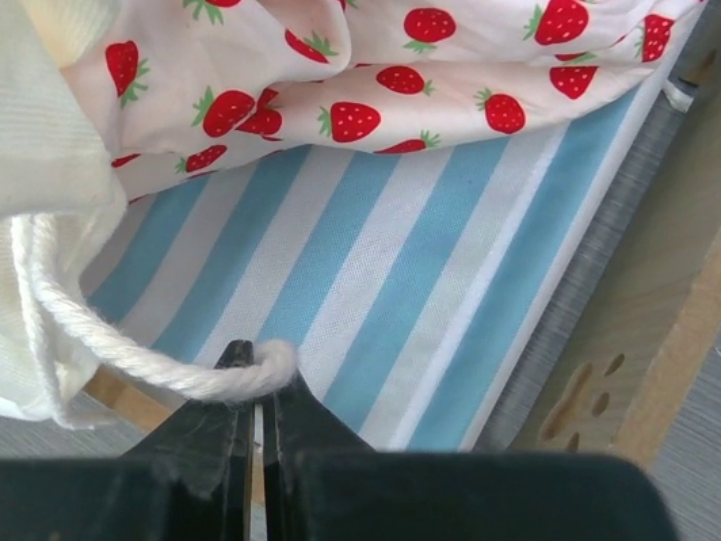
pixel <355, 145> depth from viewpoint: 23.4 cm
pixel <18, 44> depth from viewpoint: 10.1 cm
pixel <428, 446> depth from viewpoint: 23.4 cm
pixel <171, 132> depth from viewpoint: 17.0 cm
